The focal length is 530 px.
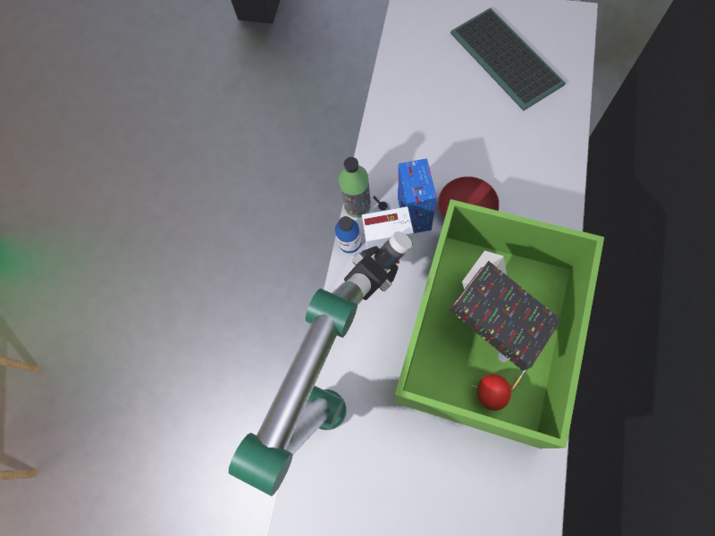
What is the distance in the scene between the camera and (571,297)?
1.080 m

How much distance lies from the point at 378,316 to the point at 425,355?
132 mm

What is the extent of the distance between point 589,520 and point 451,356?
2.121 ft

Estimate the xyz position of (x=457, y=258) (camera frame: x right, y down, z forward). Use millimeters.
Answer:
(225, -21, 1189)

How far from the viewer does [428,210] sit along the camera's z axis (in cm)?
111.3

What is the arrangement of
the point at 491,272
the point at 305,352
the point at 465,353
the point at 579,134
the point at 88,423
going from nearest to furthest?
1. the point at 305,352
2. the point at 491,272
3. the point at 465,353
4. the point at 579,134
5. the point at 88,423

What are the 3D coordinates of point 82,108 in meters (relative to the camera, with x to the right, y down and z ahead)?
(-1.251, -0.726, 2.399)

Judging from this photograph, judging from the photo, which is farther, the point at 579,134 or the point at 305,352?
the point at 579,134

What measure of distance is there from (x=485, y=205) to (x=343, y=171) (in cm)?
35.3

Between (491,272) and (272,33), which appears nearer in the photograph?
(491,272)

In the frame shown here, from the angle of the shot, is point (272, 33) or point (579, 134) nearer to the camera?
point (579, 134)

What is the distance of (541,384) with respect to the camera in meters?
1.086

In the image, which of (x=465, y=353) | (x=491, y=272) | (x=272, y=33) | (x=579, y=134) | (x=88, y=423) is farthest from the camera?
(x=272, y=33)

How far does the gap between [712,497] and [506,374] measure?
390 millimetres

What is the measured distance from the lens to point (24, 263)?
2.158m

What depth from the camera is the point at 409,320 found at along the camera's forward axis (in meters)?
1.152

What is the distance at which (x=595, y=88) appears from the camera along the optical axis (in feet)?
7.375

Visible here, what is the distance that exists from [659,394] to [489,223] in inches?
19.65

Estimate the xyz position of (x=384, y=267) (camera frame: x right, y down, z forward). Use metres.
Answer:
(0.053, -0.001, 1.031)

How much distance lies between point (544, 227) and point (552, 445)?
0.402 metres

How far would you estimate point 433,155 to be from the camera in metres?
1.283

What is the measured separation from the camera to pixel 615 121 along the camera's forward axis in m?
1.677

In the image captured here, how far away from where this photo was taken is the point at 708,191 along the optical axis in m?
1.026
